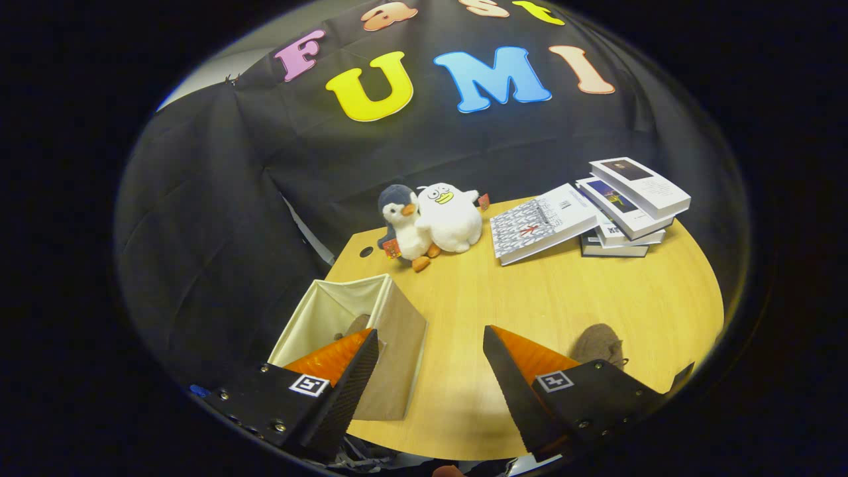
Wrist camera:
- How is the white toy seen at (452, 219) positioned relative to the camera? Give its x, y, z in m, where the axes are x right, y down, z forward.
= [0.051, -0.074, 0.505]
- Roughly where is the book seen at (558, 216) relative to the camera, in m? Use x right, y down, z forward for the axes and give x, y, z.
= [0.277, -0.076, 0.410]
